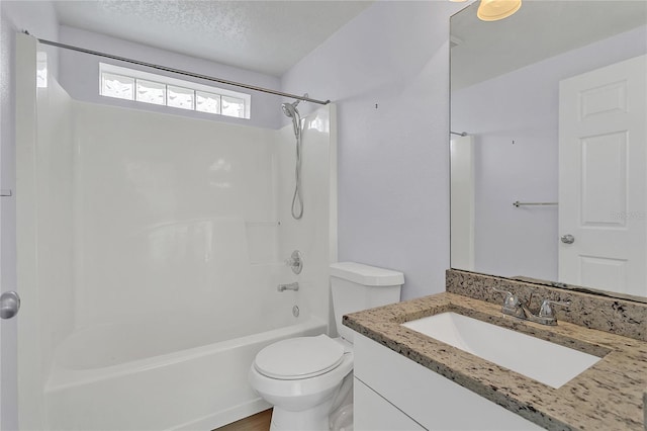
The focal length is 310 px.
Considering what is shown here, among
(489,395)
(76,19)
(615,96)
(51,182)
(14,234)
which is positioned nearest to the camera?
(489,395)

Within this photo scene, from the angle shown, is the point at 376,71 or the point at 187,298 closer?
the point at 376,71

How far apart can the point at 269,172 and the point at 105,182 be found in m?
1.25

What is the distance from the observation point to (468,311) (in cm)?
111

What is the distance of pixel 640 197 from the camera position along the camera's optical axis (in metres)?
0.88

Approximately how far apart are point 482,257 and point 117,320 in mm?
2291

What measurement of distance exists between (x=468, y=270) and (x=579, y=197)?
1.59 feet

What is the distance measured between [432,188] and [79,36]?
2.67 m

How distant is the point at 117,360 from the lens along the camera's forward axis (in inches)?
78.7

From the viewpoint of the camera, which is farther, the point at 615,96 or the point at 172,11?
the point at 172,11

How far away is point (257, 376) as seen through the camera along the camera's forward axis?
137 centimetres

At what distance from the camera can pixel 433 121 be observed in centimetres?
149

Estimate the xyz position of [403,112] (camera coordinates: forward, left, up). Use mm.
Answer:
(1640, -427, 545)

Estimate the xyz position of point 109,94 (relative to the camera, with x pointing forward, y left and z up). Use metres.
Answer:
(2.42, 1.68, 0.95)

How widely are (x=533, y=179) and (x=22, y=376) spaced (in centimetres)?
220

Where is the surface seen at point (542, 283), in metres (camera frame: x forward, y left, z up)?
(1.09, -0.78, -0.24)

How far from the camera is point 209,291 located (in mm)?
2463

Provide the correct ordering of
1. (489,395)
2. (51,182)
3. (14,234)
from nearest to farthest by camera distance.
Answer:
(489,395) < (14,234) < (51,182)

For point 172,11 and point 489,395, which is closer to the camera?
point 489,395

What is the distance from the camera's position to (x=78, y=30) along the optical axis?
2.22 meters

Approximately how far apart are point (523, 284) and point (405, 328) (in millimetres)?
518

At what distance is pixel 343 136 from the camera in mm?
2092

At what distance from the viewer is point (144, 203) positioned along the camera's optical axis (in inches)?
89.7
